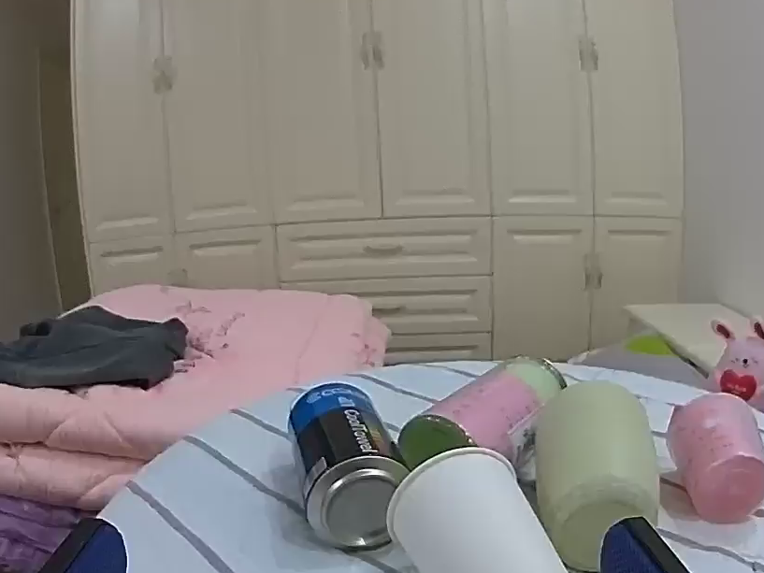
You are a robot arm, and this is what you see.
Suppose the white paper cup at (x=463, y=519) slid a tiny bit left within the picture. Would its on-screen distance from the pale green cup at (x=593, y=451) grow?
Yes.
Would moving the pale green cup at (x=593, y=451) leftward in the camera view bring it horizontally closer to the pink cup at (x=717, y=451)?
No.
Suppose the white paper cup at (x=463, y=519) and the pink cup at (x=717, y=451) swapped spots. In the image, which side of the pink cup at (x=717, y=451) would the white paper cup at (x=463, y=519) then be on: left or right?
Right.
